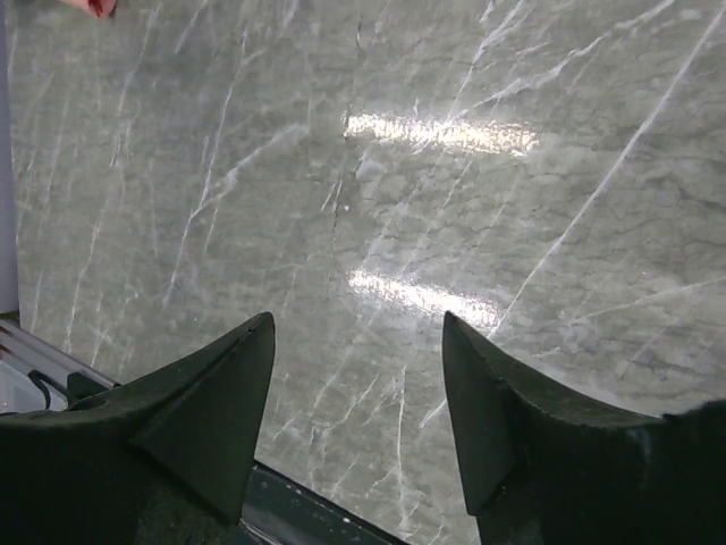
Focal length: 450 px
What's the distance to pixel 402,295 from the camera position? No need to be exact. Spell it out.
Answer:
Three hundred twenty-eight millimetres
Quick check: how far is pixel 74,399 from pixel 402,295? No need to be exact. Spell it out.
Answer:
Four hundred seventy-one millimetres
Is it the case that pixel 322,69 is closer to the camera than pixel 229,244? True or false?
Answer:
True
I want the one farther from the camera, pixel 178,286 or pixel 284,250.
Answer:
Pixel 178,286
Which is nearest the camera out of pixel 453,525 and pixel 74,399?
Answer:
Pixel 453,525
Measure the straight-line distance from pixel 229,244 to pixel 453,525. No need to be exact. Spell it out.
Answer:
Two hundred ninety-six millimetres
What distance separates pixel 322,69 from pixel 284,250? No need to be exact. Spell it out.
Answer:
One hundred forty-five millimetres
